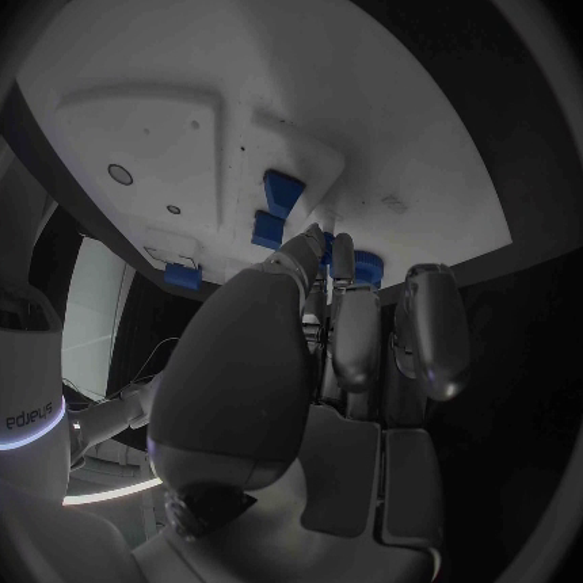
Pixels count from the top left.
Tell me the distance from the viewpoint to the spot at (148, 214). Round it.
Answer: about 5 in
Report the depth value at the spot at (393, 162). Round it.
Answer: about 3 in
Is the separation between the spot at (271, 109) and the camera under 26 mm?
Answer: nope
